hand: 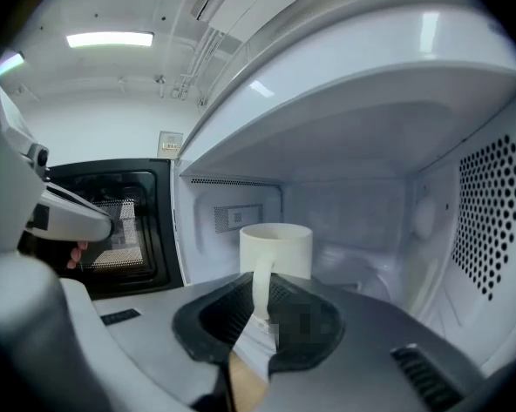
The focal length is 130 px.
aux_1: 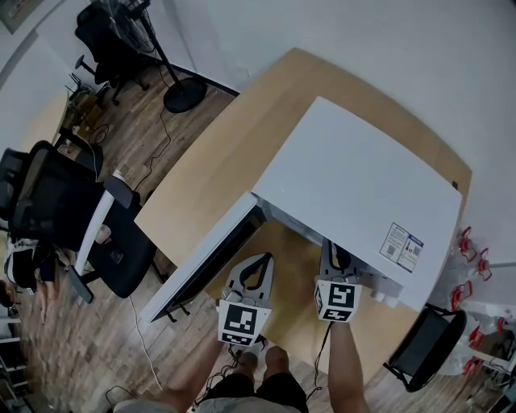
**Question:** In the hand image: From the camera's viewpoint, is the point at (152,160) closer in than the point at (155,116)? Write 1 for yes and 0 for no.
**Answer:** 1

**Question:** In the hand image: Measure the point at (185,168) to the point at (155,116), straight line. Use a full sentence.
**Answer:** Measured in 3D, the distance from the point at (185,168) to the point at (155,116) is 3.047 meters.

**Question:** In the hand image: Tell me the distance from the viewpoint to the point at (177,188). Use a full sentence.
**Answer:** Seen from the camera, the point at (177,188) lies at a depth of 0.181 meters.

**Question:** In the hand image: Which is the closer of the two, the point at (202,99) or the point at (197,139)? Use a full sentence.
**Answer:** Looking at the point at (202,99) and the point at (197,139), what sits nearer the lens is the point at (197,139).

